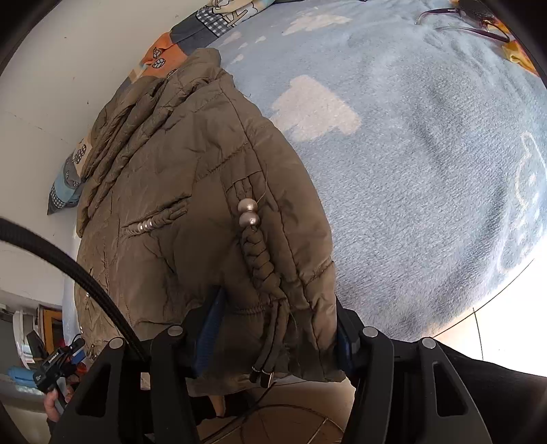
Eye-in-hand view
I'm trying to tell which is farther from the camera, point <259, 181> or point <349, 344>. Tell me briefly.
Farther: point <259, 181>
Farther one, point <161, 263> or point <280, 136>? Tell me briefly.
It's point <161, 263>.
Which is closer to where the photo was taken from, point <141, 320> or point <94, 177>? Tell me briefly.
Point <141, 320> sits closer.
distance point <141, 320> and point <259, 181>
In inches, please. Tell me briefly.
Around 6.9 inches.
how far is point <161, 263> from point <214, 146> in real life
In inches, please. Tell me briefly.
Straight line: 4.2 inches.
I need the actual distance from point <349, 344> to point <94, 177>, not the on-screen one. In inches, please. Tell me briefly.
About 18.3 inches, straight-line.
Point <214, 146> closer than 3 inches to the lens? (yes/no)
no
